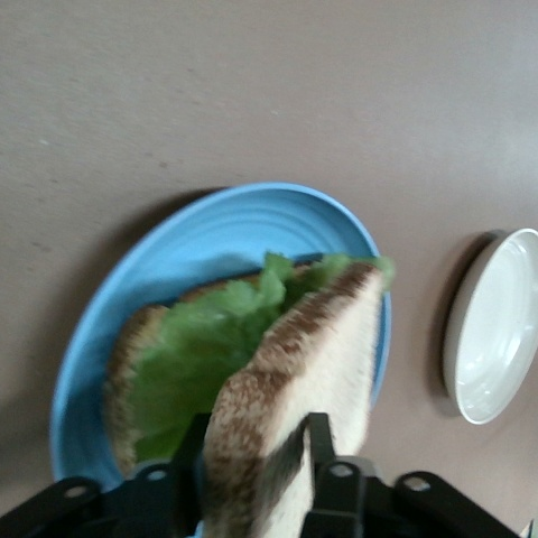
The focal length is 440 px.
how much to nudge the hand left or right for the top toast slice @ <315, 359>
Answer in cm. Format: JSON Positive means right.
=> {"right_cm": 1.9}
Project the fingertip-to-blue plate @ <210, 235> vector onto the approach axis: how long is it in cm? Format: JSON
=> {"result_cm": 4.6}
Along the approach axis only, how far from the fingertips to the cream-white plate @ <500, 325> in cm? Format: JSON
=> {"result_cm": 30.6}
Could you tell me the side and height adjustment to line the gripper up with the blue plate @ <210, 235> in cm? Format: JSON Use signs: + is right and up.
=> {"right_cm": -2.7, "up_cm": 7.6}
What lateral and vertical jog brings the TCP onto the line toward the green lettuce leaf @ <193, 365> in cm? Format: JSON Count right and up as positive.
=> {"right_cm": -3.0, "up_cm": 2.2}
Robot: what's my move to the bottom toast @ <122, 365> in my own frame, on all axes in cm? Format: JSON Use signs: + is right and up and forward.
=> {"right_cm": -5.8, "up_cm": 2.4, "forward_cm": 1.4}
